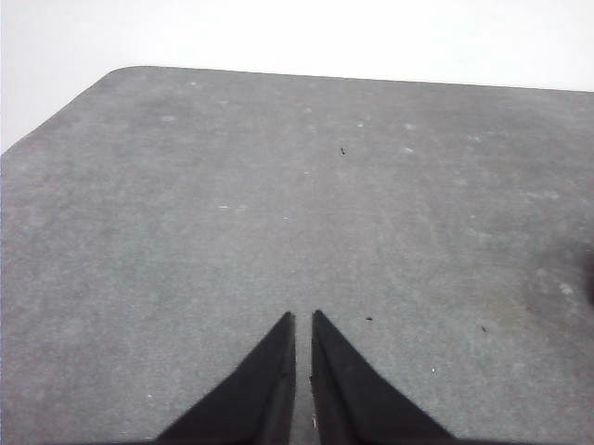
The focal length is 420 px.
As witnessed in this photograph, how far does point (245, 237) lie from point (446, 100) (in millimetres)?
444

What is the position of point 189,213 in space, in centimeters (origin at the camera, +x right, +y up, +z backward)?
(-9.7, 0.8, -35.8)

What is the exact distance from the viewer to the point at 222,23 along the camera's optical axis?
2.132 ft

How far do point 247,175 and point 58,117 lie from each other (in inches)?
10.54

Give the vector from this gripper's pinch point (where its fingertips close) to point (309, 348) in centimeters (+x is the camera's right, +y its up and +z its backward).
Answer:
(0.2, -4.5, -12.7)

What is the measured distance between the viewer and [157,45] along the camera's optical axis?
66.3 centimetres

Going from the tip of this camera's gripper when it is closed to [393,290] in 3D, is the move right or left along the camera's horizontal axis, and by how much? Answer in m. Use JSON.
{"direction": "right", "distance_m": 0.061}

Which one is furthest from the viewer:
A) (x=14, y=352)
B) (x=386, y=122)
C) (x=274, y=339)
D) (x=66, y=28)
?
(x=66, y=28)

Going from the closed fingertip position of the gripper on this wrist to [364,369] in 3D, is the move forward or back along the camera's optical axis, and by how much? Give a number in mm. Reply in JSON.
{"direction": "back", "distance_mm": 35}

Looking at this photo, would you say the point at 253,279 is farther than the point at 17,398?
Yes

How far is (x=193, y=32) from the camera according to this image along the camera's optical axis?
0.655 metres

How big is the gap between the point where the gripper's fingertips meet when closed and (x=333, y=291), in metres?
0.170

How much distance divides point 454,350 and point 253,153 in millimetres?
292

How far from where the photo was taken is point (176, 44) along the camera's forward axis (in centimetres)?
66.4

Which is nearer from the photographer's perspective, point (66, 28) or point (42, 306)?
point (42, 306)

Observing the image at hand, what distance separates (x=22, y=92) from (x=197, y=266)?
58.6cm

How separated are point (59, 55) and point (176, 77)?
186mm

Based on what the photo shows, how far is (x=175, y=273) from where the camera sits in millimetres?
296

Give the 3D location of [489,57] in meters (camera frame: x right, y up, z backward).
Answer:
(0.301, 0.270, -0.688)

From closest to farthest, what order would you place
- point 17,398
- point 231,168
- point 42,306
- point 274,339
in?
point 274,339 < point 17,398 < point 42,306 < point 231,168

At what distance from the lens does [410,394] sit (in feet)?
0.751

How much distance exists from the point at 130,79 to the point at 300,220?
436 millimetres

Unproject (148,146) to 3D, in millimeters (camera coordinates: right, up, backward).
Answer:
(-168, 84, -459)

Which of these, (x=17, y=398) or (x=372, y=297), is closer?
(x=17, y=398)

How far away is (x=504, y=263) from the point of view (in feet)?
1.069

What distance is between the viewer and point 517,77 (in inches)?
27.90

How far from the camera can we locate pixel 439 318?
0.904 feet
